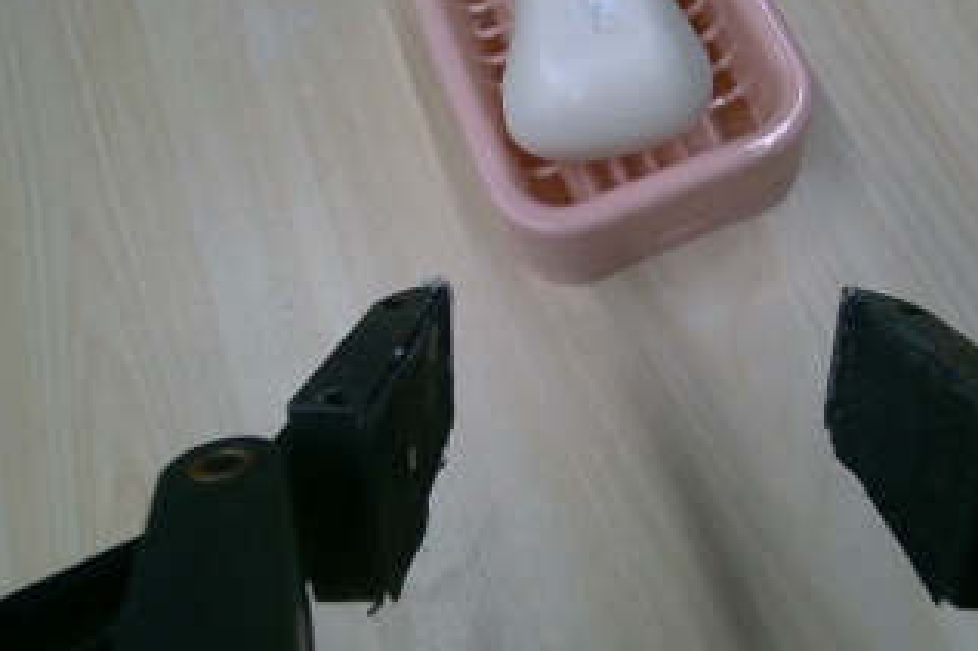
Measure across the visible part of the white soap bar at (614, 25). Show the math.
Physical size: about 4.1 cm
Opposite edges: (513, 38), (684, 17)
Size in the image = sqrt((684 - 513)^2 + (38 - 17)^2) = 172 px
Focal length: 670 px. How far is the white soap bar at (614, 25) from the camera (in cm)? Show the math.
Distance from the camera = focal length * physical size / size in the image = 670 * 4.1 / 172 = 16.0 cm
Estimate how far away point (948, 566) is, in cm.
7.1
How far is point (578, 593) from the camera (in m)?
0.165
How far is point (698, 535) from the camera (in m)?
0.165
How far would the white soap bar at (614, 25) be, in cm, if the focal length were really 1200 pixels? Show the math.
Distance from the camera = focal length * physical size / size in the image = 1200 * 4.1 / 172 = 28.6 cm
